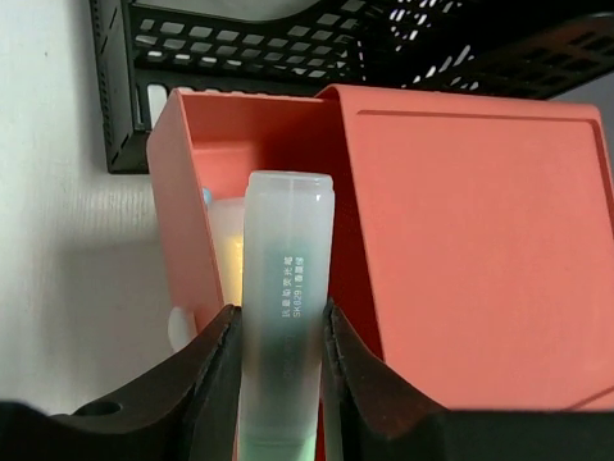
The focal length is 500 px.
* **lens-to-pixel (504, 260) distance (metres):** 0.257
* **camera depth of the green highlighter at pixel (285, 256) (metres):** 0.130
* **the black file rack at pixel (406, 13) depth from viewpoint (metres):** 0.399
* **estimated depth of pixel (455, 205) (metres):** 0.245
* **pixel (351, 88) depth from viewpoint (metres):** 0.223
